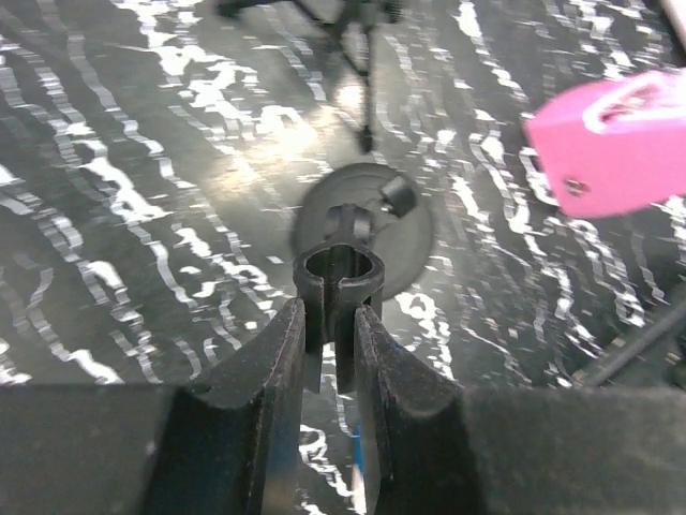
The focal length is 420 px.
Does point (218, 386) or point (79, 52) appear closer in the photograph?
point (218, 386)

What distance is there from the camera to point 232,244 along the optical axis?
347 millimetres

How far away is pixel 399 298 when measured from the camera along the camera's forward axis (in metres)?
0.39

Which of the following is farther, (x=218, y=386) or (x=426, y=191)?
(x=426, y=191)

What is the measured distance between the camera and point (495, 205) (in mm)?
394

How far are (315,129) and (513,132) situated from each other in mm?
186

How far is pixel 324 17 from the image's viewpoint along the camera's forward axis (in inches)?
13.36

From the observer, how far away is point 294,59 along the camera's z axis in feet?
1.11

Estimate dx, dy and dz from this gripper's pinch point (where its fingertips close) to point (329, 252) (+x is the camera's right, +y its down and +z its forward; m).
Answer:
(0.000, -0.021, 0.008)

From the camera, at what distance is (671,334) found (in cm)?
46.1

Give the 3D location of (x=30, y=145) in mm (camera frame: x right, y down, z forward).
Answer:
(-225, -85, 307)

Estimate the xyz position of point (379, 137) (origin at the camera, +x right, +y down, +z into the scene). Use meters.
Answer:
(0.039, -0.106, 0.362)

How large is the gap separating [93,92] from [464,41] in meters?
0.31

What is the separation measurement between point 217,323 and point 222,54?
21.6 cm

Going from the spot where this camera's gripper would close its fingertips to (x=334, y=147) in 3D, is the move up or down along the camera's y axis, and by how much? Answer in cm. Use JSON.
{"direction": "up", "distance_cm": 11.4}

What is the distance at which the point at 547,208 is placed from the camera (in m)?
0.41

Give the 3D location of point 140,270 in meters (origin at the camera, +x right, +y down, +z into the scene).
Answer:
(-0.156, 0.008, 0.335)

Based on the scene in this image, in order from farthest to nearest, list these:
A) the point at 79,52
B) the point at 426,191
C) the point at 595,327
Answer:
1. the point at 595,327
2. the point at 426,191
3. the point at 79,52

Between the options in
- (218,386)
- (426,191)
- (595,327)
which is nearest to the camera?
(218,386)

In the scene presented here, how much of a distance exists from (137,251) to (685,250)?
0.55 m

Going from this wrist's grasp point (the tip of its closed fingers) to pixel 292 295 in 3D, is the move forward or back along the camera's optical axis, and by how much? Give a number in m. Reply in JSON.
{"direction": "forward", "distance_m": 0.214}

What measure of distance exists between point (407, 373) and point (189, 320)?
0.980 ft

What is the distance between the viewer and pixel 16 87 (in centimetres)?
30.0

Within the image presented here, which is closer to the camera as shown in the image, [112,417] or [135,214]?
[112,417]

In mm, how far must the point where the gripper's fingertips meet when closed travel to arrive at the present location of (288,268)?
214

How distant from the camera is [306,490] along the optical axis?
1.285 ft

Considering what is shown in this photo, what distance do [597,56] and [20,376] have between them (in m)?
0.58
